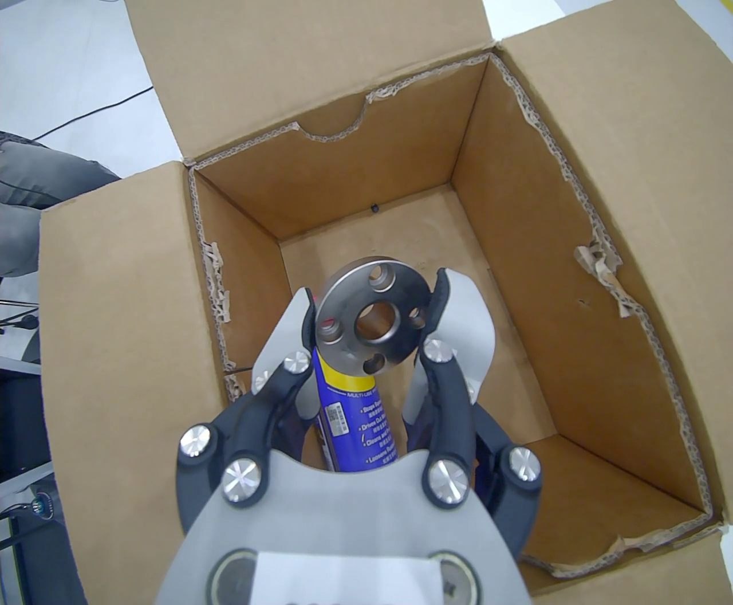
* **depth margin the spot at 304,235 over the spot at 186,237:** 15.9 cm.
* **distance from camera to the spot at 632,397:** 15.1 cm.
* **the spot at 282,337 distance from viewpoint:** 10.2 cm.
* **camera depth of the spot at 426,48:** 17.0 cm.
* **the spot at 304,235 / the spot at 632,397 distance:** 32.2 cm.
